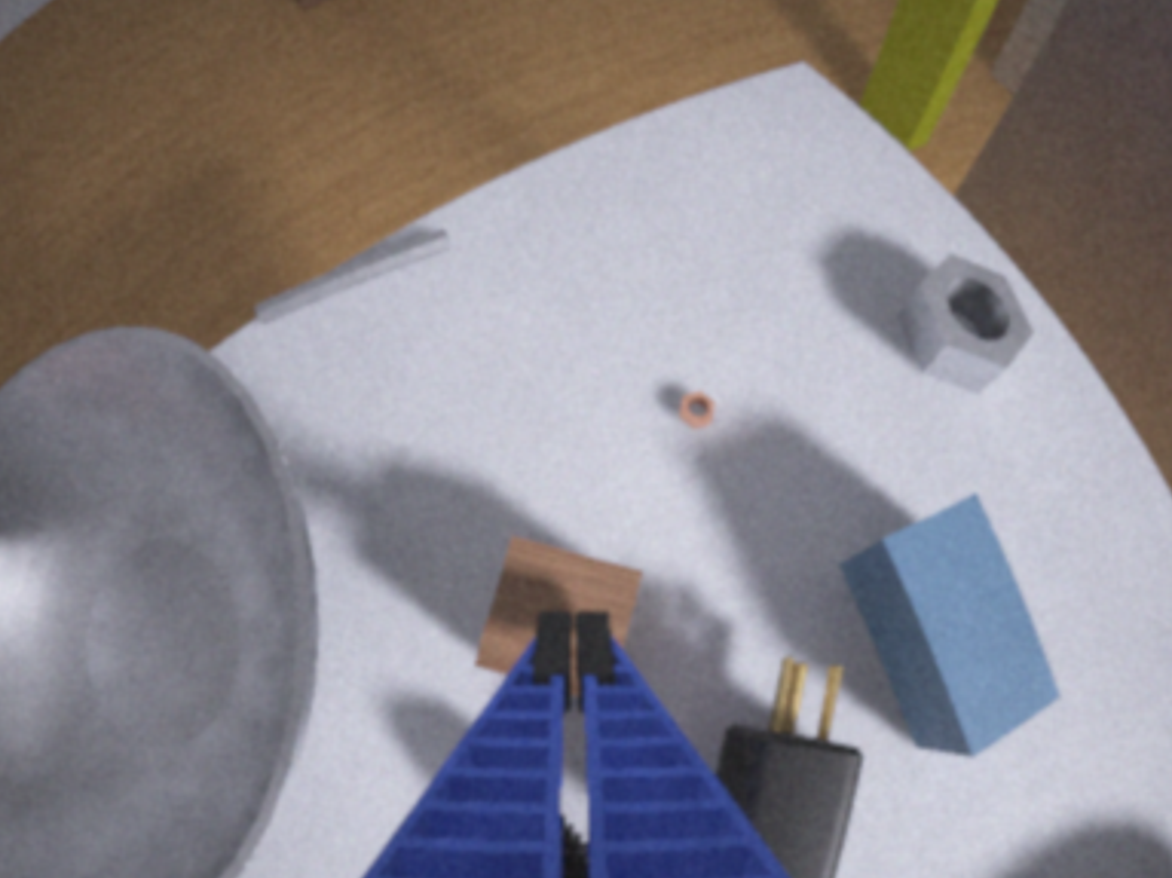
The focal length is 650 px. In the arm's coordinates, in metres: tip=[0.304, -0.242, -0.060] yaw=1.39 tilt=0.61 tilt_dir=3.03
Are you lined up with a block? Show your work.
Block: pixel (552, 585)
Where the gripper would land, going straight down: (575, 630)
Gap right in the picture ≈ -0.005 m
Gap up in the picture ≈ 0.010 m
Picture right, in the arm's axes = (cos(yaw), sin(yaw)) = (cos(1.39), sin(1.39)) = (0.180, 0.984)
Picture up, in the arm's axes = (-sin(yaw), cos(yaw)) = (-0.984, 0.180)
Move = gap right × picture right + gap up × picture up = -0.005 × (0.180, 0.984) + 0.010 × (-0.984, 0.180) = (-0.011, -0.003) m
New position = tip + move = (0.304, -0.242) + (-0.011, -0.003) = (0.293, -0.245) m
Distance to move = √((-0.011)² + (-0.003)²) = 0.011 m
Lined up (within 0.02 m)? 0.011 < 0.02, so yes
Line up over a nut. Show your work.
Nut: pixel (696, 420)
Where the gripper would land, going straight down: (575, 630)
Gap right in the picture ≈ 0.034 m
Gap up in the picture ≈ 0.061 m
Picture right, in the arm's axes = (cos(yaw), sin(yaw)) = (cos(1.39), sin(1.39)) = (0.180, 0.984)
Picture up, in the arm's axes = (-sin(yaw), cos(yaw)) = (-0.984, 0.180)
Move = gap right × picture right + gap up × picture up = 0.034 × (0.180, 0.984) + 0.061 × (-0.984, 0.180) = (-0.054, 0.044) m
New position = tip + move = (0.304, -0.242) + (-0.054, 0.044) = (0.250, -0.198) m
Distance to move = √((-0.054)² + 0.044²) = 0.070 m
Lined up to begin with (within 0.02 m)? 0.070 ≥ 0.02, so no
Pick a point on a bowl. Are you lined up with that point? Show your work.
Bowl: pixel (111, 628)
Where the gripper would land, going straight down: (575, 630)
Gap right in the picture ≈ -0.158 m
Gap up in the picture ≈ -0.001 m
Picture right, in the arm's axes = (cos(yaw), sin(yaw)) = (cos(1.39), sin(1.39)) = (0.180, 0.984)
Picture up, in the arm's axes = (-sin(yaw), cos(yaw)) = (-0.984, 0.180)
Move = gap right × picture right + gap up × picture up = -0.158 × (0.180, 0.984) + (-0.001) × (-0.984, 0.180) = (-0.027, -0.156) m
New position = tip + move = (0.304, -0.242) + (-0.027, -0.156) = (0.277, -0.398) m
Distance to move = √((-0.027)² + (-0.156)²) = 0.158 m
Lined up (within 0.02 m)? 0.158 ≥ 0.02, so no
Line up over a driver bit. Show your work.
Driver bit: pixel (353, 276)
Where the gripper would land, going straight down: (575, 630)
Gap right in the picture ≈ -0.076 m
Gap up in the picture ≈ 0.119 m
Picture right, in the arm's axes = (cos(yaw), sin(yaw)) = (cos(1.39), sin(1.39)) = (0.180, 0.984)
Picture up, in the arm's axes = (-sin(yaw), cos(yaw)) = (-0.984, 0.180)
Move = gap right × picture right + gap up × picture up = -0.076 × (0.180, 0.984) + 0.119 × (-0.984, 0.180) = (-0.131, -0.053) m
New position = tip + move = (0.304, -0.242) + (-0.131, -0.053) = (0.173, -0.295) m
Distance to move = √((-0.131)² + (-0.053)²) = 0.141 m
Lined up to begin with (within 0.02 m)? 0.141 ≥ 0.02, so no
